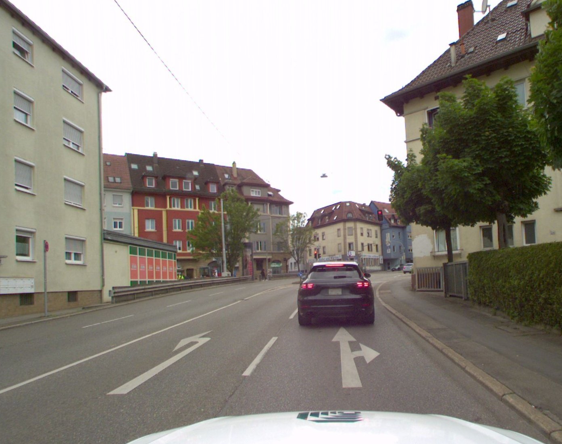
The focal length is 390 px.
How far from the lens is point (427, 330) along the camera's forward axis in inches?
303

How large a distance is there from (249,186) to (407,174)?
59.2 m

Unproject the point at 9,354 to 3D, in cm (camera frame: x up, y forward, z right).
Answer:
(-271, 844, -549)

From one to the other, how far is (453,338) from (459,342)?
50cm

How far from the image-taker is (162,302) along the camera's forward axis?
68.5ft

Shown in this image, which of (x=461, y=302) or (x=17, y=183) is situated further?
(x=17, y=183)

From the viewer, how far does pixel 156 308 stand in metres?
17.7

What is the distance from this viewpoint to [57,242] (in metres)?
19.8

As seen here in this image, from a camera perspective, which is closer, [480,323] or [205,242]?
[480,323]

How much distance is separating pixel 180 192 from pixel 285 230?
1783 centimetres

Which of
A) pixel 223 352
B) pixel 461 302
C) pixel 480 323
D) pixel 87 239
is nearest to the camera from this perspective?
pixel 223 352

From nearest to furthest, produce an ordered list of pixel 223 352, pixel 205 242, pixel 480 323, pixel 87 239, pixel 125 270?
1. pixel 223 352
2. pixel 480 323
3. pixel 87 239
4. pixel 125 270
5. pixel 205 242

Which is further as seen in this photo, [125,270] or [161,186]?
[161,186]

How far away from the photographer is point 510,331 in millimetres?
6976

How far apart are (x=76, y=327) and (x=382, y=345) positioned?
10034 mm

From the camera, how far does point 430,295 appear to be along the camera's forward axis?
48.2 feet

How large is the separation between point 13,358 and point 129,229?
180 ft

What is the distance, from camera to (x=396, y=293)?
17943 mm

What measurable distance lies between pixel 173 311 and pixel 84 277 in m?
8.26

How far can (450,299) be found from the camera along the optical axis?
1238 centimetres

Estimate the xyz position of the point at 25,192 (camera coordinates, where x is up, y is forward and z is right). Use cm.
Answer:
(110, 1815, -1068)

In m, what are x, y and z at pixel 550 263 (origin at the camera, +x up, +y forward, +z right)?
(-0.70, 6.21, 4.64)

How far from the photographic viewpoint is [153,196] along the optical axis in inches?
2475
